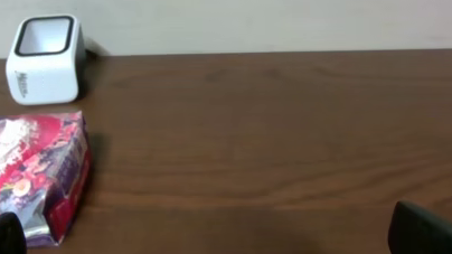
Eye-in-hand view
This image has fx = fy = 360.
Determine if the end effector, advanced 7 in along its pointing direction, would still be short of the white barcode scanner at pixel 47,55. Answer yes or no. Yes
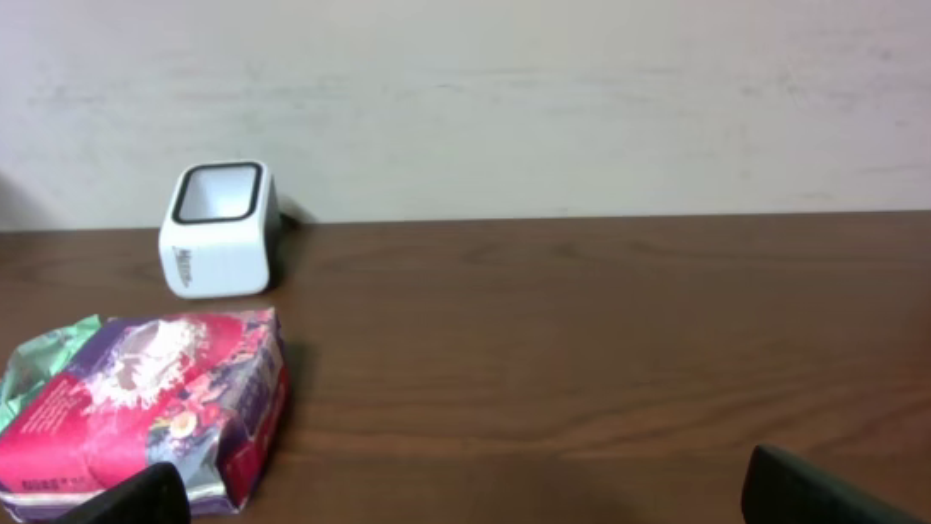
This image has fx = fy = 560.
Determine if the end effector, advanced 20 in along its pointing direction, would still be short of the white barcode scanner at pixel 222,224. Answer yes or no. No
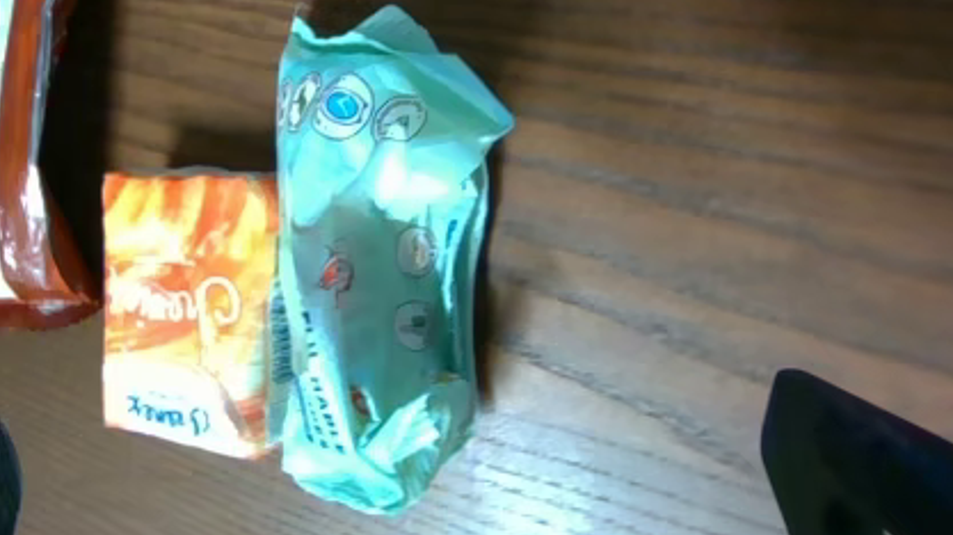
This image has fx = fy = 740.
Determine if the end effector, advanced 2 in along its pointing direction, would still be short of the packet at pixel 391,120. Answer yes or no. Yes
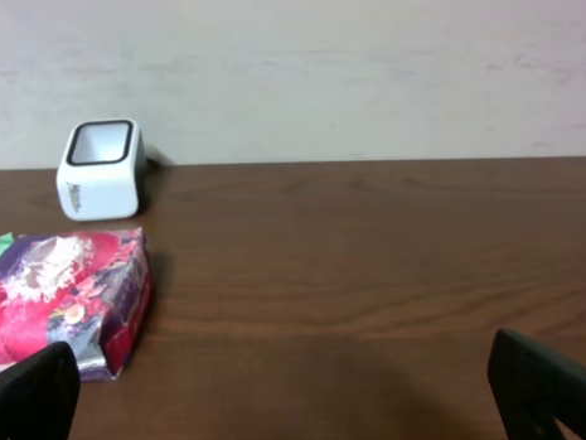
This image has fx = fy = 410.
Determine if the end effector, advanced 10 in along its pointing direction, would still be short of the packet at pixel 64,289. Answer yes or no. No
